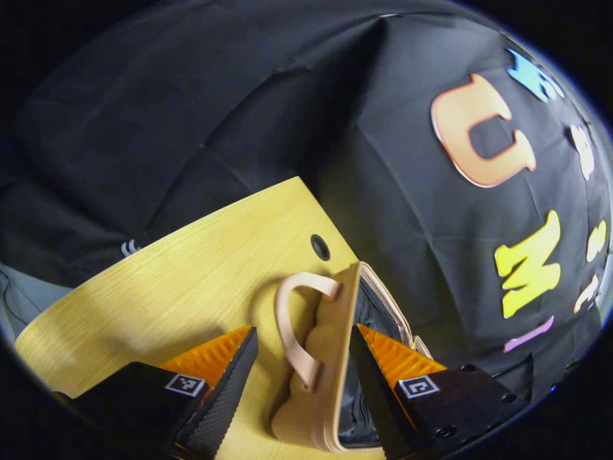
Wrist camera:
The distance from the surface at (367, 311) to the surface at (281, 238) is 16.9 cm.
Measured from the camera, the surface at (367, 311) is 28.2 cm away.
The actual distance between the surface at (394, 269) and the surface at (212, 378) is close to 49.9 cm.
